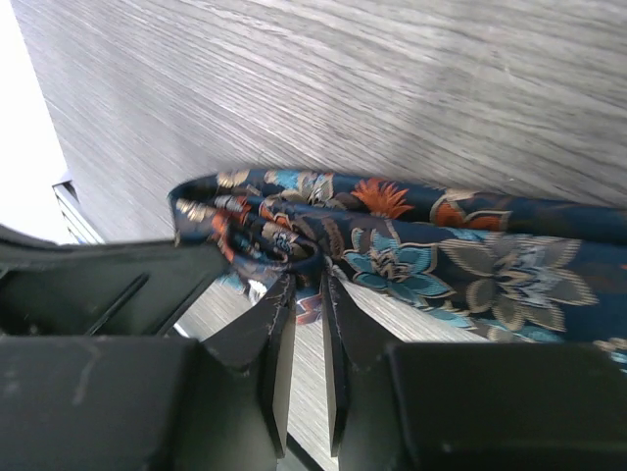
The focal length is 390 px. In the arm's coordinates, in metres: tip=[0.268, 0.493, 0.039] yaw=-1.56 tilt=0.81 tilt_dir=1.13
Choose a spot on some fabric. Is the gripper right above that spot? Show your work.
Fabric: at (510, 269)
Going straight down, the gripper lands at: (307, 281)
Offset right in the picture: about 0.065 m
Offset up in the picture: about 0.035 m
Picture right, in the arm's axes = (cos(yaw), sin(yaw)) = (cos(-1.56), sin(-1.56)) = (0.011, -1.000)
Picture up, in the arm's axes = (-sin(yaw), cos(yaw)) = (1.000, 0.011)
Move = offset right * picture right + offset up * picture up = 0.065 * (0.011, -1.000) + 0.035 * (1.000, 0.011) = (0.036, -0.065) m
New position = tip + move = (0.268, 0.493) + (0.036, -0.065) = (0.304, 0.428) m
Length of the move = sqrt(0.036^2 + (-0.065)^2) = 0.074 m
Lined up (within 0.02 m)? 0.074 >= 0.02, so no
